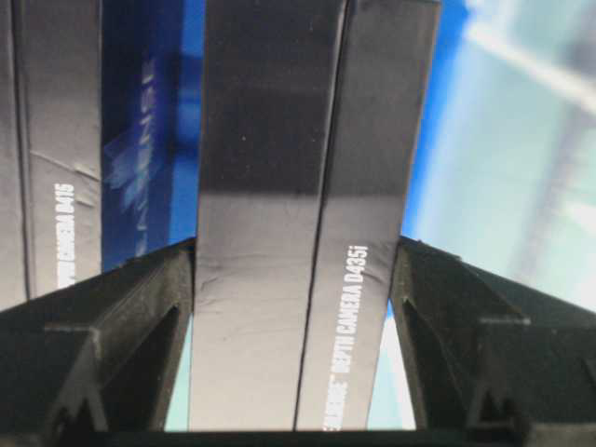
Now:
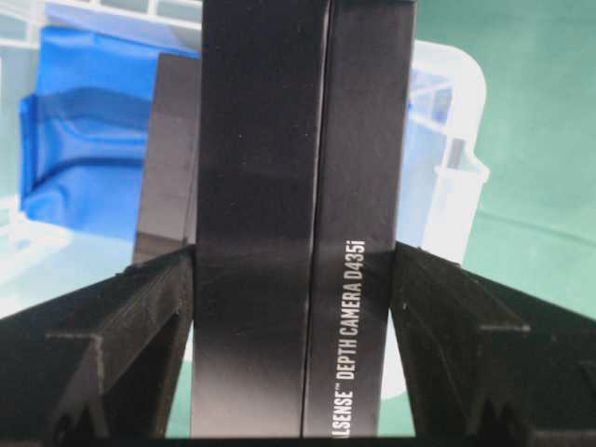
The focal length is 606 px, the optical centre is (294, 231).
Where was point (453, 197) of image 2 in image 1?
out of view
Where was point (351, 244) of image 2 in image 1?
moved
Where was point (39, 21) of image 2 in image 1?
out of view
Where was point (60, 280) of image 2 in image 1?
out of view
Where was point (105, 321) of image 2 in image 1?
on the gripper
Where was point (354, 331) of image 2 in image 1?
moved
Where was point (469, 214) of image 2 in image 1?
out of view
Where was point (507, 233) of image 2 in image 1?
out of view
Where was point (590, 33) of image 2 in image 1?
out of view
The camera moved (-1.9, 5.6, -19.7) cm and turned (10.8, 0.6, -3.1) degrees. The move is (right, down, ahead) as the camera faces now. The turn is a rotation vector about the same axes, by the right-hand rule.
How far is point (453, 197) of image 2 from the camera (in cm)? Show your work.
Same point in image 1: out of view, so can't triangulate
Depth by eye: about 31.2 cm
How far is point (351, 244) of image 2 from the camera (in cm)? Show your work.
Same point in image 1: it moved, so can't triangulate
Depth by eye: about 14.2 cm
